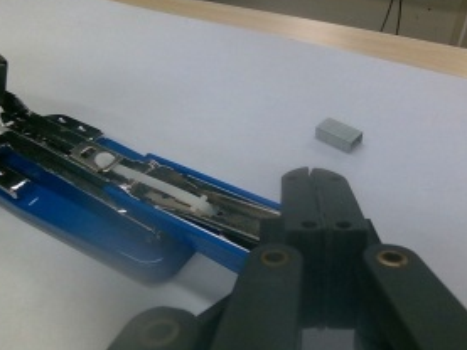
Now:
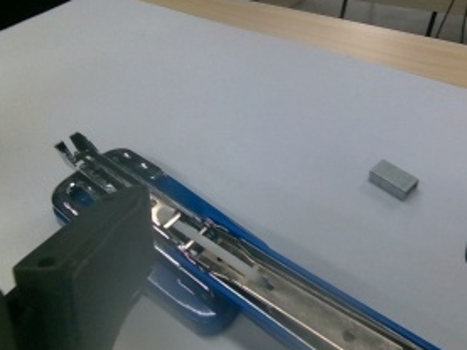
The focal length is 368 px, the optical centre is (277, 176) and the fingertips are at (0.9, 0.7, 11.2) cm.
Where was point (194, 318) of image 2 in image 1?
[137, 265]
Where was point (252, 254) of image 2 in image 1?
[201, 188]
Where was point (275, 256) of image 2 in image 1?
[227, 187]
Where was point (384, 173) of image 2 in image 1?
[330, 128]
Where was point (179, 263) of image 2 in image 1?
[121, 208]
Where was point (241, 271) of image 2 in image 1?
[190, 203]
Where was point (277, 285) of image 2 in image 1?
[229, 212]
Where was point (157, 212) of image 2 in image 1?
[95, 159]
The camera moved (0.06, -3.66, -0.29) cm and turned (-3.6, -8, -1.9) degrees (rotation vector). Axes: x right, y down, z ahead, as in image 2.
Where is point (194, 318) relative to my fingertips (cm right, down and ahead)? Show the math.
In image 1: (137, 265)
Lens distortion: small
Corrected for the turn = (137, 265) rotated by (3.6, 8, 1.9) degrees = (192, 234)
Shift in y = 234 - 318 = -84 px
Pixels from centre = 234 - 176 = 58 px
Depth = (focal length * move down - pixels from centre * move ahead) / shift = (368 * (-3.66) - 58 * (-0.29)) / (-84) = (-1346.88 - (-16.82)) / (-84) = -1330.06 / (-84) = 15.8 cm
Right of the camera = (x - centre x) * depth / focal length = (194 - 277) * 15.8 / 368 = -3.6 cm
Down from the camera = (y - centre y) * depth / focal length = (318 - 176) * 15.8 / 368 = 6.1 cm
From the fingertips = (right, down, depth) - fingertips = (-3.6, 6.1, 15.8) - (0.9, 0.7, 11.2) = (-4.5, 5.4, 4.6) cm
Would the fingertips close on that exact spot? no
